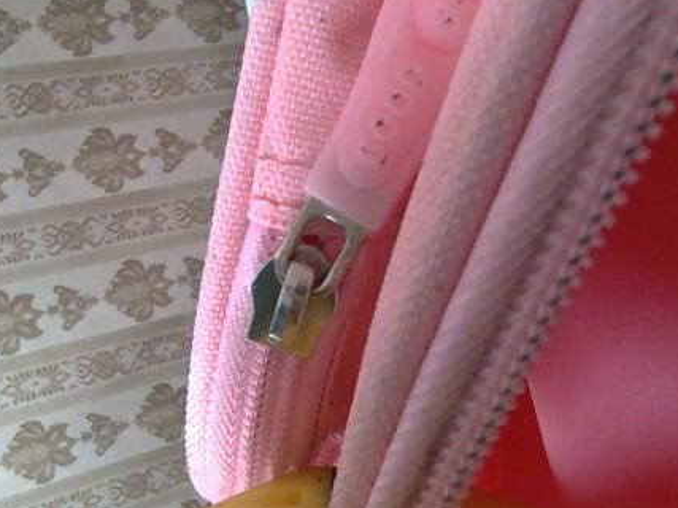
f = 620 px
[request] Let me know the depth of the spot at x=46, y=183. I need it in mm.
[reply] 629 millimeters
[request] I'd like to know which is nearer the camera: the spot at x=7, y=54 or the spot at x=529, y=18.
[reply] the spot at x=529, y=18
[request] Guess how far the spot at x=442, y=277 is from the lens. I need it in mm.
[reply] 62 millimeters
